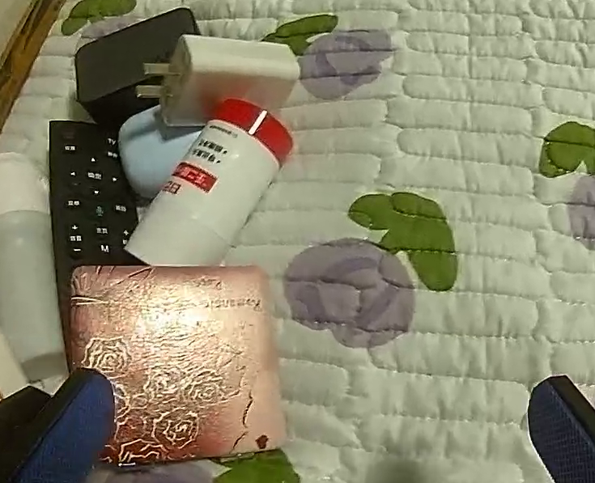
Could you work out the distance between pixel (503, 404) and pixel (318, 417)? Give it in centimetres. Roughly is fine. 6 centimetres
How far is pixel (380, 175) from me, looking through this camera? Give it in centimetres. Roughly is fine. 20 centimetres
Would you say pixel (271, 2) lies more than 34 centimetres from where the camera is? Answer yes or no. no
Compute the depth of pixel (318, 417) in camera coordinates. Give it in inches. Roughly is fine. 6 inches
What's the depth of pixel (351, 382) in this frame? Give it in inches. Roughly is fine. 7 inches
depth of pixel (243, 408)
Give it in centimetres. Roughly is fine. 16 centimetres
